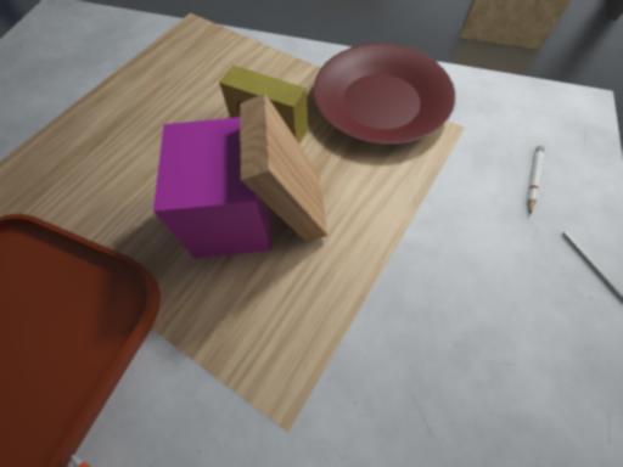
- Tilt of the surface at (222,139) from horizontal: 0 degrees
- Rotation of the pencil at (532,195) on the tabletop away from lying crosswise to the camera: 68 degrees
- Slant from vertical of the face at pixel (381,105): 90 degrees
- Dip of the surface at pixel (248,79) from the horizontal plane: 0 degrees
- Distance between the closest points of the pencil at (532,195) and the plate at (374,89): 9.5 cm
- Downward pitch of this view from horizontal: 64 degrees
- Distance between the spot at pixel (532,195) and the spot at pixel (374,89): 20.5 cm
